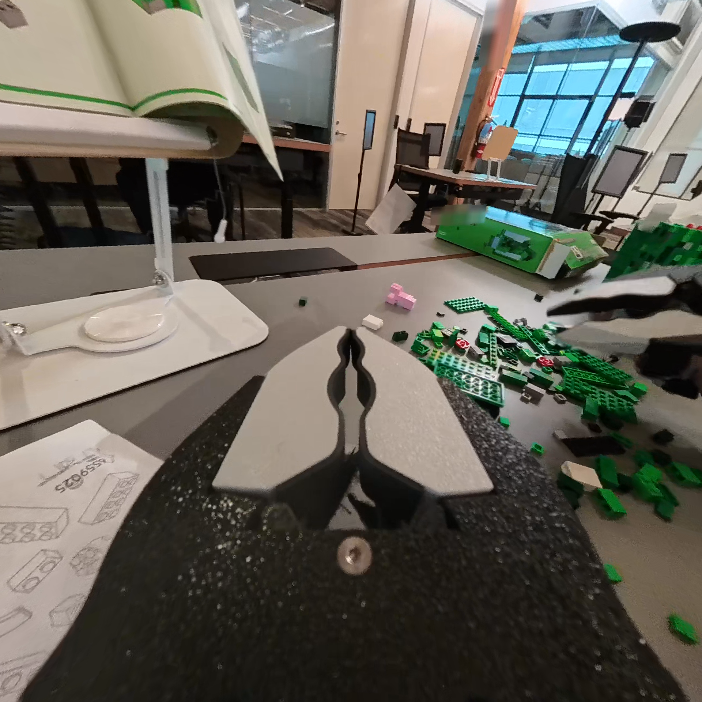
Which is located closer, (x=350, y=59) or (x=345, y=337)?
(x=345, y=337)

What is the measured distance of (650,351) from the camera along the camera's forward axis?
221 millimetres

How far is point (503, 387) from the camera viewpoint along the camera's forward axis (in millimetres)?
272

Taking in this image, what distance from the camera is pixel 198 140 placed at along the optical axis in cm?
24.3

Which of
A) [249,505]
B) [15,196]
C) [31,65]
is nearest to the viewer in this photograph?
[249,505]

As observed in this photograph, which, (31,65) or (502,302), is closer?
(31,65)

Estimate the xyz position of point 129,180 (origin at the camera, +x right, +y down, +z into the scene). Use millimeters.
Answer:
(-1157, -891, 1539)

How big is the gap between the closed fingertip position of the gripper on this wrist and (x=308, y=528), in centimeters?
11.4

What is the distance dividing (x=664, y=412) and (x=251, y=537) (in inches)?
16.37

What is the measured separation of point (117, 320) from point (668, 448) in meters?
0.510

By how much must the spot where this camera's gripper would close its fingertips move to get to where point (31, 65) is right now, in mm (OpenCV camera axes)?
(-176, -148, 18)

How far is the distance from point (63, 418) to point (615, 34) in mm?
6882

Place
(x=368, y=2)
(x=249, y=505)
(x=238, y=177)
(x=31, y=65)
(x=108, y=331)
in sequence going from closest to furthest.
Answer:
(x=249, y=505) → (x=31, y=65) → (x=108, y=331) → (x=238, y=177) → (x=368, y=2)

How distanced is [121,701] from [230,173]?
1760mm

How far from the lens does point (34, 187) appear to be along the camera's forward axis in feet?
4.264

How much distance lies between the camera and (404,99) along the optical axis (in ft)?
12.843

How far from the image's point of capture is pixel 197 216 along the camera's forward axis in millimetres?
2755

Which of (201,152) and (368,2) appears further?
(368,2)

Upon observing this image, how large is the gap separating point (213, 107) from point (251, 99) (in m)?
0.069

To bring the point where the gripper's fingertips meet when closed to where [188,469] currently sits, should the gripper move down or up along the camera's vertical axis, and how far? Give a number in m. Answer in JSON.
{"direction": "down", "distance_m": 0.036}

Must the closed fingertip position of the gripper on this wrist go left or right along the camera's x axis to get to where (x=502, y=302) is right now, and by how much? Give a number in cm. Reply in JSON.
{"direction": "right", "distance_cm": 24.4}

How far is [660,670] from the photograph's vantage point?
0.042m

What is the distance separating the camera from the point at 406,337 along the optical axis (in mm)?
340

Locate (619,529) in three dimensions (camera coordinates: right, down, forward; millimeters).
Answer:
(174, 116, 191)

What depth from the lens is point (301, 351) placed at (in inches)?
4.26

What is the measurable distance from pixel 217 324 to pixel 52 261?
268mm

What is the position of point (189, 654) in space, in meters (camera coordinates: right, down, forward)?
(-0.022, 0.041, 0.040)
